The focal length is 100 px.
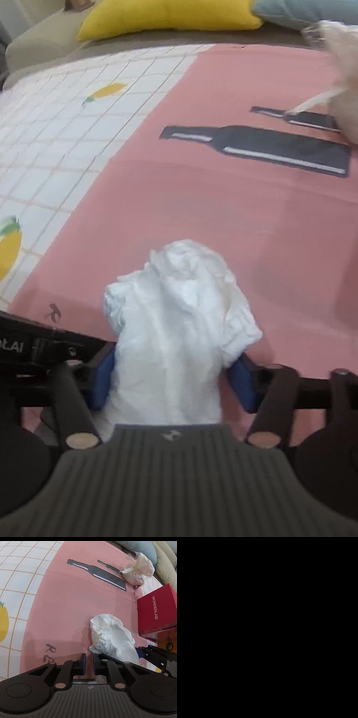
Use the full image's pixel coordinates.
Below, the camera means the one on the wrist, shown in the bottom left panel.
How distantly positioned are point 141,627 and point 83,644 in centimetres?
16.2

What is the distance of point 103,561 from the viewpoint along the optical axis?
25.2 cm

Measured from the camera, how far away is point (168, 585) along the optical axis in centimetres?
17.5

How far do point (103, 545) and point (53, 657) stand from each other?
39.9cm

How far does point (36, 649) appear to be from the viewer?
0.460 ft

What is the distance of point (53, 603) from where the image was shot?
168 mm

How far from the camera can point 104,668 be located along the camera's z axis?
0.319ft

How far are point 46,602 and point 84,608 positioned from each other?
7.3cm

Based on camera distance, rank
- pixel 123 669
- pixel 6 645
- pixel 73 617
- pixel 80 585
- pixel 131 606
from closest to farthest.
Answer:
1. pixel 123 669
2. pixel 6 645
3. pixel 73 617
4. pixel 80 585
5. pixel 131 606

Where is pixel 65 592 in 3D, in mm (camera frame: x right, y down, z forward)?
(-44, -70, 182)

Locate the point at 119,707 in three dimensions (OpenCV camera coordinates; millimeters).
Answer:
(16, 41, 40)

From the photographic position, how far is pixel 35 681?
0.060 m

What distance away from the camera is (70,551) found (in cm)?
21.1

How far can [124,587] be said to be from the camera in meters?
0.264

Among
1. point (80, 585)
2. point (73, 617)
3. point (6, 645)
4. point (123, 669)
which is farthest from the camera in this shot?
point (80, 585)

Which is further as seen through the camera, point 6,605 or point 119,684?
point 6,605

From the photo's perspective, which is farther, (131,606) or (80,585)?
(131,606)

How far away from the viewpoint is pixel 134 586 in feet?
0.931

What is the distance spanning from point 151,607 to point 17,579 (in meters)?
0.310

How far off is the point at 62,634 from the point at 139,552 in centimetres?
26.8

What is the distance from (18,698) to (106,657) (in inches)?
4.60

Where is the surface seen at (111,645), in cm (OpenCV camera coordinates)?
(3.3, 2.3, 14.5)
